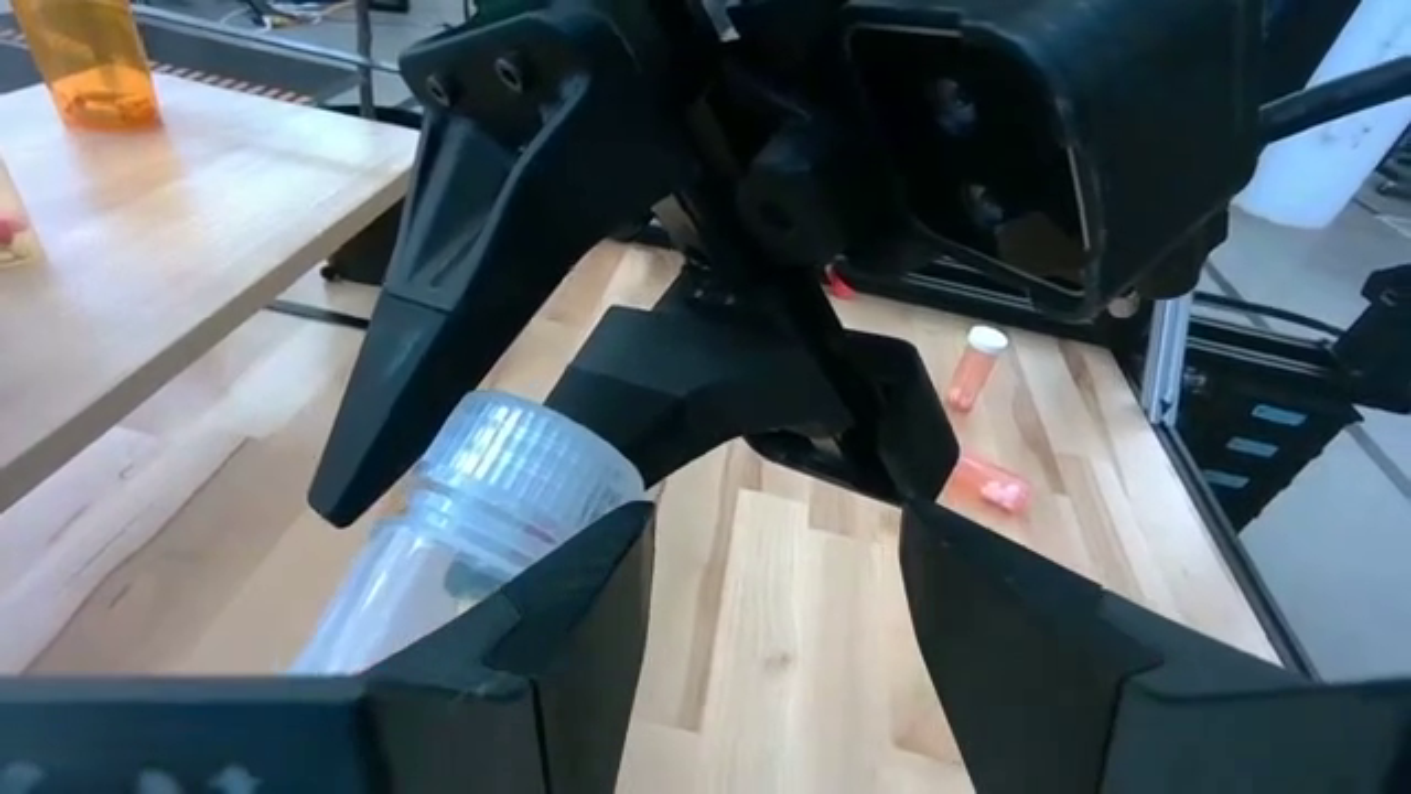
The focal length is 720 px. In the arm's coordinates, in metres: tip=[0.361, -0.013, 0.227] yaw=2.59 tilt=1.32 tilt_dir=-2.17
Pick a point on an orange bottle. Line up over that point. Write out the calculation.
Orange bottle: at (91, 100)
Where the gripper would land: below the picture
Offset right in the picture ≈ -0.291 m
Offset up in the picture ≈ 0.265 m
Picture right, in the arm's axes = (cos(yaw), sin(yaw)) = (cos(2.59), sin(2.59)) = (-0.852, 0.524)
Picture up, in the arm's axes = (-sin(yaw), cos(yaw)) = (-0.524, -0.852)
Move = offset right × picture right + offset up × picture up = -0.291 × (-0.852, 0.524) + 0.265 × (-0.524, -0.852) = (0.109, -0.378) m
New position = tip + move = (0.361, -0.013) + (0.109, -0.378) = (0.470, -0.391) m
Distance to move = √(0.109² + (-0.378)²) = 0.393 m
Lined up before moving (within 0.02 m)? 0.393 ≥ 0.02, so no
